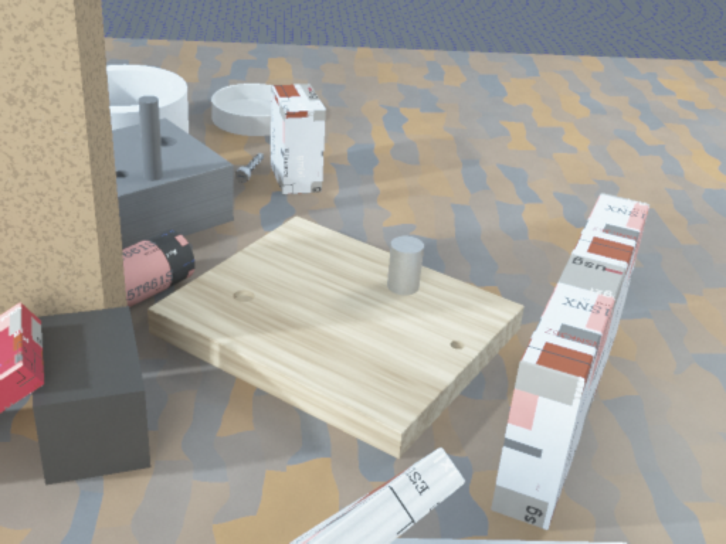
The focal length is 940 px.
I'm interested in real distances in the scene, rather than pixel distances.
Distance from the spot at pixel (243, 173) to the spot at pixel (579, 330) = 0.36 m
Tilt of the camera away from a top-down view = 58°
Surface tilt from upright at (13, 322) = 60°
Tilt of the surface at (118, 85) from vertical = 0°
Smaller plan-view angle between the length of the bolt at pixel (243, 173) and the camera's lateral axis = 73°
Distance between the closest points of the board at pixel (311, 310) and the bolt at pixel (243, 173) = 0.09 m
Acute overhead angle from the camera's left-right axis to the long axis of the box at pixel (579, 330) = 67°
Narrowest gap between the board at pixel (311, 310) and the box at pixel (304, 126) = 0.06 m
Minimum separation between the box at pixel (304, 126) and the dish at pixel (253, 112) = 0.06 m
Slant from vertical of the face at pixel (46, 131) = 0°
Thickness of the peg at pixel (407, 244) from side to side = 0.02 m
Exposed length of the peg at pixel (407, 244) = 0.03 m
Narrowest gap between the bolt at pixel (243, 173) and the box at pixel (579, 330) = 0.27 m
